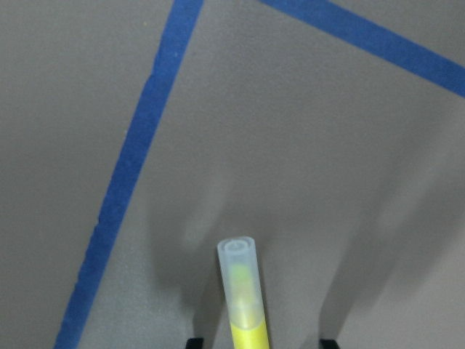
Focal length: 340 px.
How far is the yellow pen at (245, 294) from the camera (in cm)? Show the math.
Actual size ≈ 1.6 cm
Opposite edges: (224, 297), (261, 292)
Size in pixels = √((261 − 224)² + (297 − 292)²) = 37 px
Depth = focal length × actual size ÷ size in pixels = 340 × 1.6 ÷ 37 = 14.7 cm
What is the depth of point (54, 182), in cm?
13.7
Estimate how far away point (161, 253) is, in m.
0.147
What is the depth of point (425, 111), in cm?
13.6
